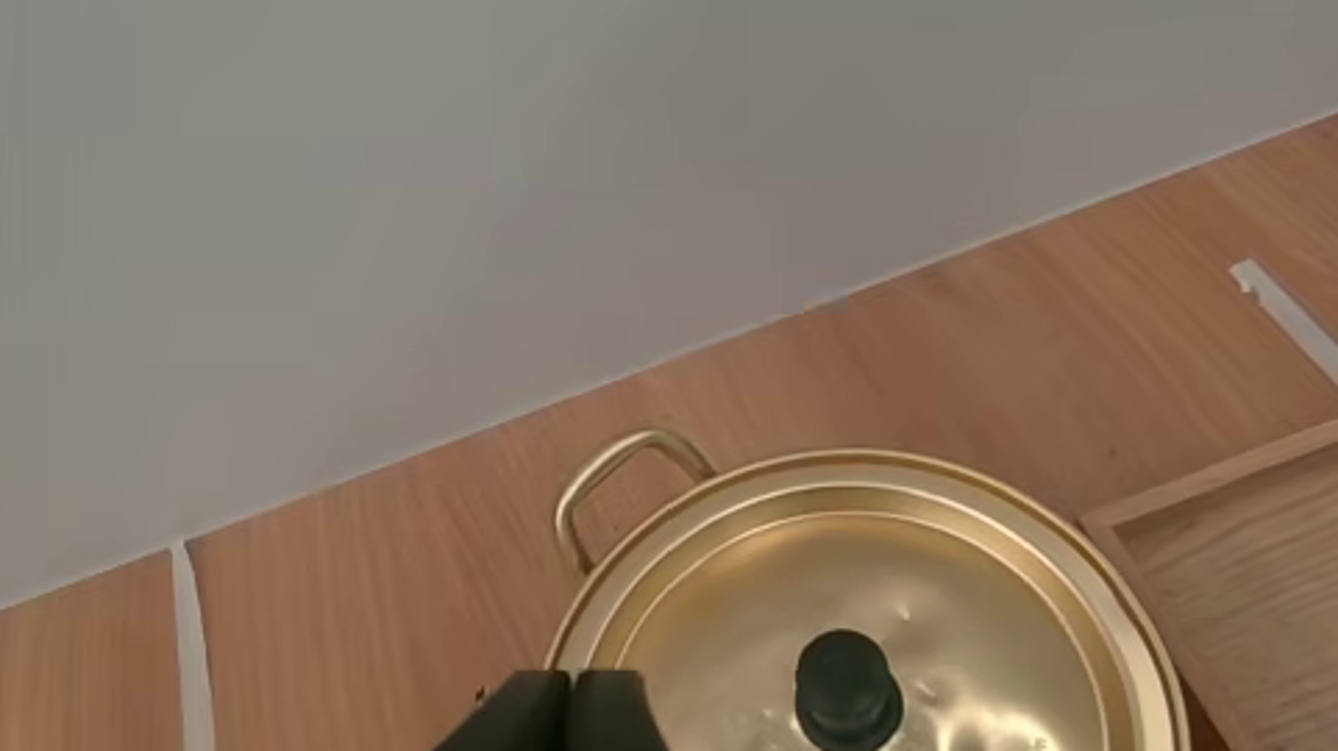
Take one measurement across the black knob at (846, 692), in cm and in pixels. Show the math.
True span ≈ 2.7 cm
Opposite edges: (796, 692), (899, 692)
Span in pixels = 899 - 796 = 103 px
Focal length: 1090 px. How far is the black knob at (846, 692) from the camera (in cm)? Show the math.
Distance from the camera = focal length * true span / span in pixels = 1090 * 2.7 / 103 = 28.6 cm
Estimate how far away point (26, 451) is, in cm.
39.0
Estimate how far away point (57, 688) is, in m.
0.420
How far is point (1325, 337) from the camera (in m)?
0.413
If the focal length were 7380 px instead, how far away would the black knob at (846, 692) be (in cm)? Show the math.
Distance from the camera = focal length * true span / span in pixels = 7380 * 2.7 / 103 = 193.5 cm
